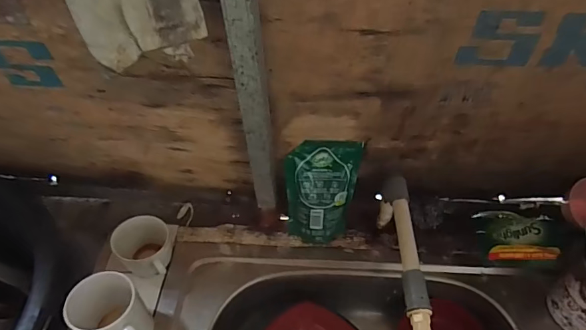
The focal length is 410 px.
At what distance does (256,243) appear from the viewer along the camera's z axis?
68.6 centimetres

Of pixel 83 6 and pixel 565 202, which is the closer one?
pixel 83 6

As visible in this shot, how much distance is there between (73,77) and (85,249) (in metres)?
0.331

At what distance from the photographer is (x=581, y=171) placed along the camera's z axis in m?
0.653

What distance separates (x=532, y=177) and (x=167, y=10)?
62.6 centimetres

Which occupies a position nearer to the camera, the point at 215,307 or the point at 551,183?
the point at 215,307

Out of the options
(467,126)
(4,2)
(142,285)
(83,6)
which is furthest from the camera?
(142,285)

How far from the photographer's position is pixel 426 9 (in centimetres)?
43.1

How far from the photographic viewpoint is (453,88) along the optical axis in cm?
51.2

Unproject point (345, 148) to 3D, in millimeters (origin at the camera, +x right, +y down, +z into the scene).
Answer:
(80, -24, 601)

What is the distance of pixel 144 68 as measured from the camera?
1.703 ft

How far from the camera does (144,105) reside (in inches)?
22.78

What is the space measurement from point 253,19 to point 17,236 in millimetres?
577

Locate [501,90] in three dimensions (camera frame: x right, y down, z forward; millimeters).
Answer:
(267, -94, 507)

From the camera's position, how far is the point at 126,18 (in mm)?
383

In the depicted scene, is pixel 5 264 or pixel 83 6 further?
pixel 5 264

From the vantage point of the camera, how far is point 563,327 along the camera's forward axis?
56.5cm

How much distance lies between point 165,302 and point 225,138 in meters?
0.260

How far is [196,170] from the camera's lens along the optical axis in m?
0.686

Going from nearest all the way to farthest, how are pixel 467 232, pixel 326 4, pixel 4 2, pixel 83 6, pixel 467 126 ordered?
pixel 83 6 < pixel 326 4 < pixel 4 2 < pixel 467 126 < pixel 467 232

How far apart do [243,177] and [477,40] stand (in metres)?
0.409

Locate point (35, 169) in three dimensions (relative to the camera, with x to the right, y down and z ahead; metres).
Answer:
(-0.438, 0.011, 0.736)

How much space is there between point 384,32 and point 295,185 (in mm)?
274
